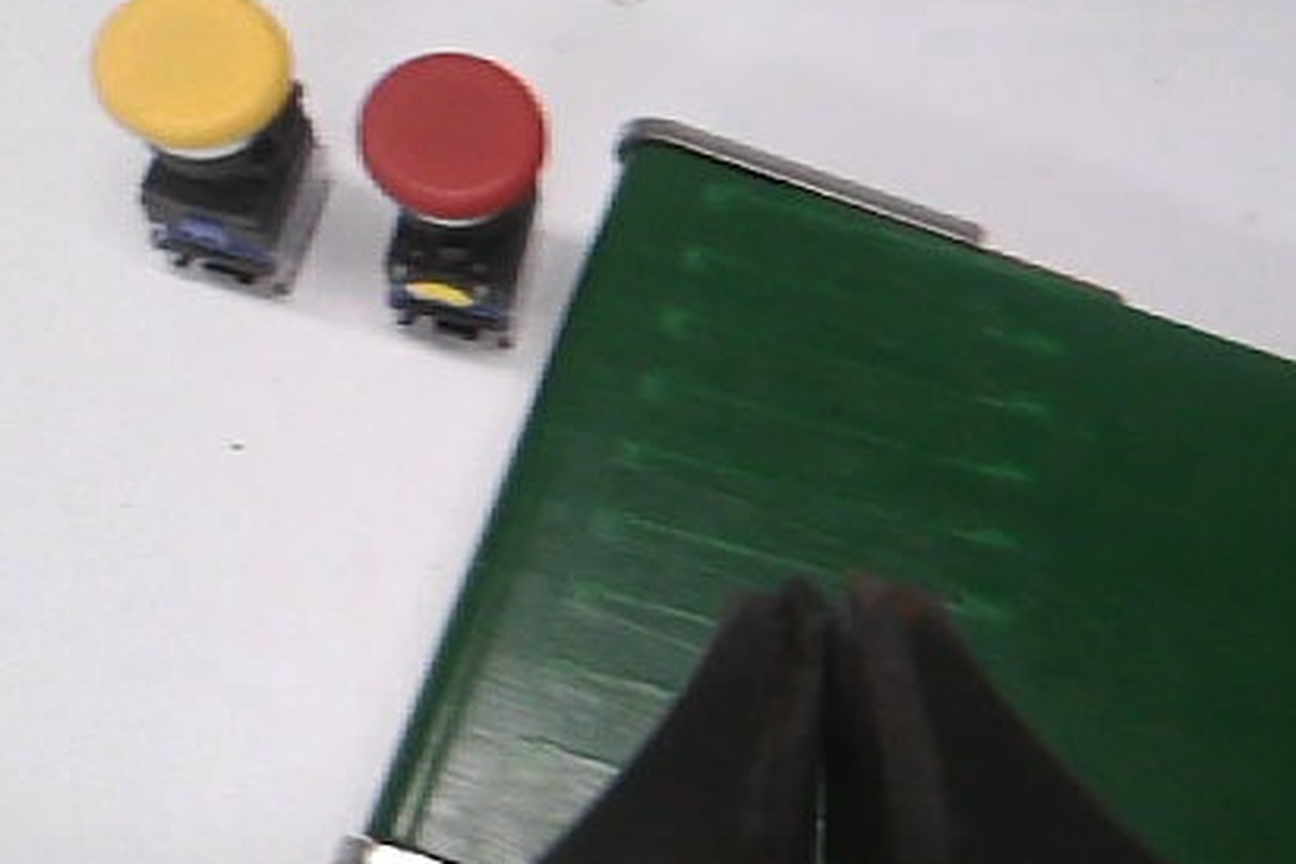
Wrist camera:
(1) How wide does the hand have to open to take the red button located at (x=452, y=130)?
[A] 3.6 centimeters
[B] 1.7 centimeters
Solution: A
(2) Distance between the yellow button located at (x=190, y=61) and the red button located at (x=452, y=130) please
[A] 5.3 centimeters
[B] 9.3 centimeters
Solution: A
